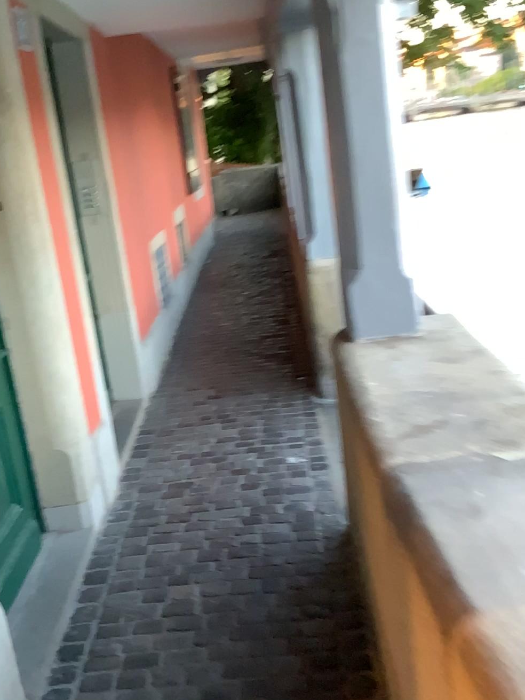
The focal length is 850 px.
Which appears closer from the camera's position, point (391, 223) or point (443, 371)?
point (443, 371)

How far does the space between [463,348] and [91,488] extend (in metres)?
1.60

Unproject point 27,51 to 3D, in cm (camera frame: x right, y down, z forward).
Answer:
(-84, -106, 307)

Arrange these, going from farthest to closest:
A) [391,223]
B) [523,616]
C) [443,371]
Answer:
[391,223]
[443,371]
[523,616]

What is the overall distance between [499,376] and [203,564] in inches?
51.1

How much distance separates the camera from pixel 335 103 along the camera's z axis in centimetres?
252

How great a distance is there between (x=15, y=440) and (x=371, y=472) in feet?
5.48

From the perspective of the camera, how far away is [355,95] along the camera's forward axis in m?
2.51

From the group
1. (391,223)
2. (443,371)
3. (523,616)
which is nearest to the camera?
(523,616)

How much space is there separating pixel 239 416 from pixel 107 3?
207cm

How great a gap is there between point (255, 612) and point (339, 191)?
1287mm

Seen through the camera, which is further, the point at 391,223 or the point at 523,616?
the point at 391,223

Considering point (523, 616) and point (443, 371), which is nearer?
point (523, 616)

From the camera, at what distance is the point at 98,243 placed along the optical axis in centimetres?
455

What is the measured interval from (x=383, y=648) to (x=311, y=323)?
2737 mm

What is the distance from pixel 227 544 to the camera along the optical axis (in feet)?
9.93

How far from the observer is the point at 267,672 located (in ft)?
7.42

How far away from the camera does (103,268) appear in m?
4.56

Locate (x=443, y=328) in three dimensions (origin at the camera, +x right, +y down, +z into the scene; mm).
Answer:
(559, -66, 2674)

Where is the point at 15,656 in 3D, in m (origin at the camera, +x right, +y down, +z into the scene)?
(-0.70, 0.87, 2.36)

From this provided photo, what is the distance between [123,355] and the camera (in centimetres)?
474

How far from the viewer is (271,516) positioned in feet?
10.5

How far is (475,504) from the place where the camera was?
1.44 meters
